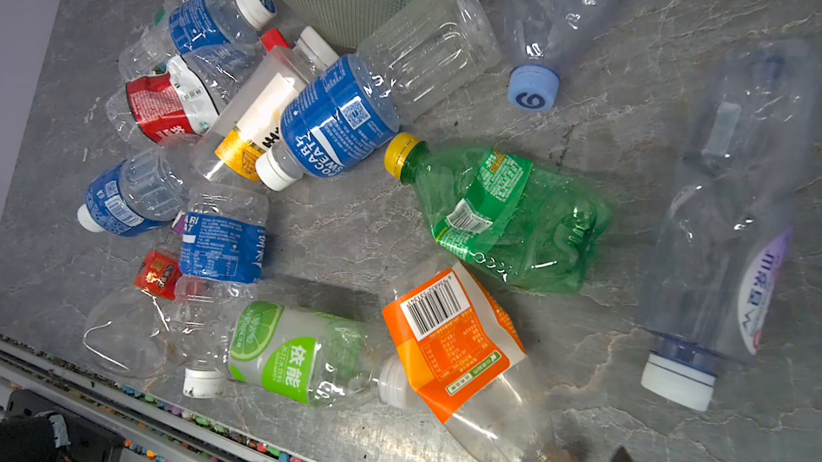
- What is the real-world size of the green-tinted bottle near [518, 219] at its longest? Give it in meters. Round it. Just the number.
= 0.14
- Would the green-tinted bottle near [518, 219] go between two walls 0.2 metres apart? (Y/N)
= Y.
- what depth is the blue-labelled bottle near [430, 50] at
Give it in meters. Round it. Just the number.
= 0.29
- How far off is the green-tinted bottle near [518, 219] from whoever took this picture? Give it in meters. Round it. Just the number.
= 0.25
